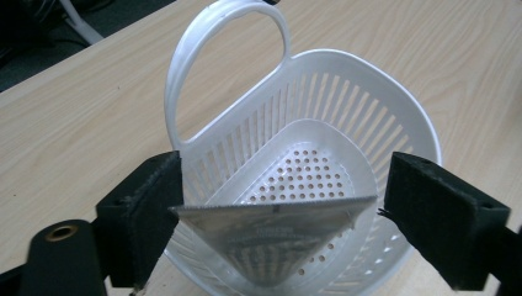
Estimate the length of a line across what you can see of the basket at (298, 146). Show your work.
True size ~ 13.8 cm
Edges: (174, 147), (438, 147)
Size in pixels = 438 - 174 = 264 px
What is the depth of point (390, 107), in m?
0.171
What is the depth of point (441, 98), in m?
0.292
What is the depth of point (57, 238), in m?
0.059
